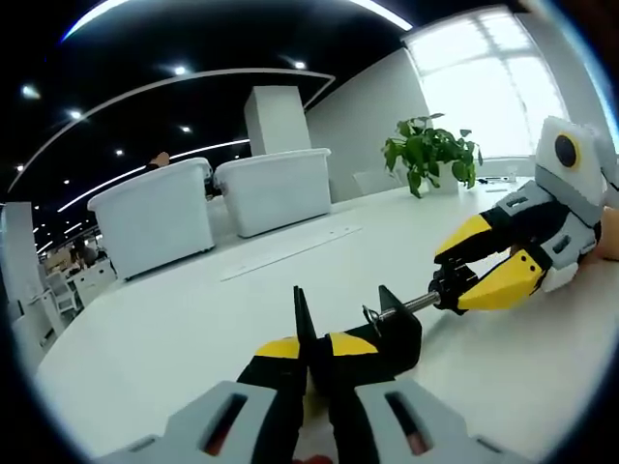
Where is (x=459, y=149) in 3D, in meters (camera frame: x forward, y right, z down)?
(0.534, 0.493, -0.293)

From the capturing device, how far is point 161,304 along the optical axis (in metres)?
0.23

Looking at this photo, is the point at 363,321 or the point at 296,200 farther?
the point at 296,200

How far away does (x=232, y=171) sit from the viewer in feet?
1.76

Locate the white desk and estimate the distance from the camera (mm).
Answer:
(174, 329), 171 mm

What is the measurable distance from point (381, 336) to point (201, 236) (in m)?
0.57

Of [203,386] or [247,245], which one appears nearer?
[203,386]

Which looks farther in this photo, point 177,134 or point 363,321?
point 177,134

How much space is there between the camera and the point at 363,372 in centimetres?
6.6

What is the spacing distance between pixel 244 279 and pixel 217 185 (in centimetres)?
44.4

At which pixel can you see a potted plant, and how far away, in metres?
(430,150), 0.573 metres

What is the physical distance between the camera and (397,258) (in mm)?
248

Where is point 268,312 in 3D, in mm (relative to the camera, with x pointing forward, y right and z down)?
(190, -48, 78)

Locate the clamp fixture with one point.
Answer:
[372, 339]

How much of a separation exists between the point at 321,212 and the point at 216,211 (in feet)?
1.30

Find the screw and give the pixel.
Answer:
[410, 303]

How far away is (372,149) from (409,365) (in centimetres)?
322.6

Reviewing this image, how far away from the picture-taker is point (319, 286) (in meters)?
0.22

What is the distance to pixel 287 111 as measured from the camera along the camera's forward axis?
2.71 m

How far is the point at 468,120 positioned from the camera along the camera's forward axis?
1494 millimetres

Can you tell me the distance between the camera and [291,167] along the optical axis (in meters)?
0.62
